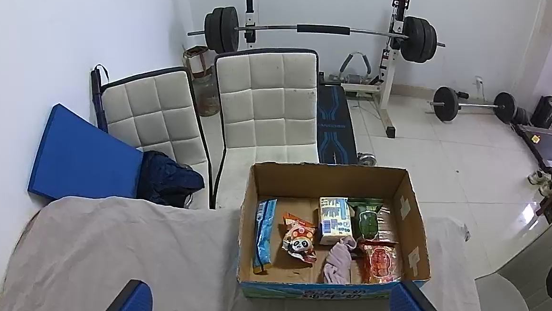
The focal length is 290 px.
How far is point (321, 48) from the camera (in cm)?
191.1
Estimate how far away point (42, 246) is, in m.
0.57
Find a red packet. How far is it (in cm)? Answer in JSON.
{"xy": [382, 262], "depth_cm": 52.1}
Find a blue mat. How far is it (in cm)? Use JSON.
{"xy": [77, 154], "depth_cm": 77.2}
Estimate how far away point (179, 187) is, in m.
1.06
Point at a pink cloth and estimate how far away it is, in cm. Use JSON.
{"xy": [339, 261], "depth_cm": 52.5}
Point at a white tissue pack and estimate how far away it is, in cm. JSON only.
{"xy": [333, 225], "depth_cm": 56.7}
